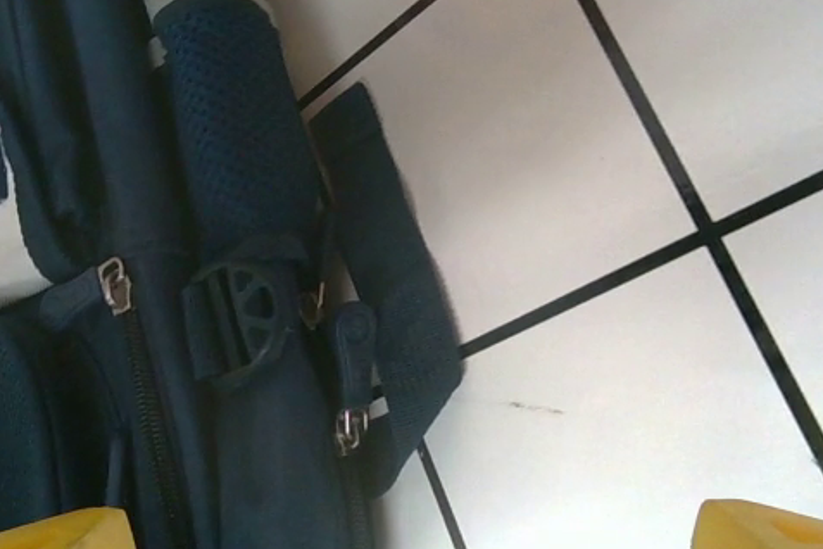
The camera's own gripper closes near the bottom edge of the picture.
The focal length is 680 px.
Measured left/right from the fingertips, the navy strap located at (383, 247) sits 6 mm left.
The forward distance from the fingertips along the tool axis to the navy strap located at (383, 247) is 129 mm.
